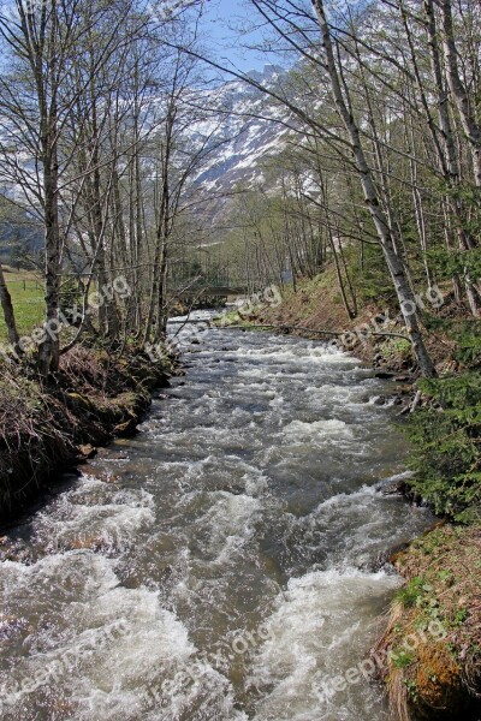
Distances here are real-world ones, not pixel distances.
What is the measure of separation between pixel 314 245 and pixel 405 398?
28.1 metres

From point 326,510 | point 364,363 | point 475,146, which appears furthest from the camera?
point 364,363

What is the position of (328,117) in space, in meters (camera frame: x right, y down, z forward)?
(2.88, -7.95, 15.05)

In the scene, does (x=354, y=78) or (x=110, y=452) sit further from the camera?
(x=354, y=78)

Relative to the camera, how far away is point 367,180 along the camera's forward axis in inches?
173

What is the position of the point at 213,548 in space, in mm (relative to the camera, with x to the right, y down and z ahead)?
(-319, 2217, 5434)

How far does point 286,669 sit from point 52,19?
9.12 meters

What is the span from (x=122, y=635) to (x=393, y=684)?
2318mm

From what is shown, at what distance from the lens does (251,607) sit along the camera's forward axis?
448cm

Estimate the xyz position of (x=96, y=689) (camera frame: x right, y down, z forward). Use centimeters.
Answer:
(-112, 257, 360)

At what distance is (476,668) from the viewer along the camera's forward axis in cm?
295

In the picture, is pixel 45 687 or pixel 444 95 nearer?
pixel 45 687

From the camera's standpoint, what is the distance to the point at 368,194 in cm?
451

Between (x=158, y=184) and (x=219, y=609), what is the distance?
14.5 metres

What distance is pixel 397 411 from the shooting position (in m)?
10.3

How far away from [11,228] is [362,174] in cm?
884

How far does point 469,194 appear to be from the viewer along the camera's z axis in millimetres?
4074

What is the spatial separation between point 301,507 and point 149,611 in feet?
8.62

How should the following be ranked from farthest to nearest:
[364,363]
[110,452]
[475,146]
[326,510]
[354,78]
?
[364,363] → [354,78] → [110,452] → [326,510] → [475,146]

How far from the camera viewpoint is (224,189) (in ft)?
41.0

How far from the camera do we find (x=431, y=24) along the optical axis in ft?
16.2

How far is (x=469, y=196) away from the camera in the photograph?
405cm
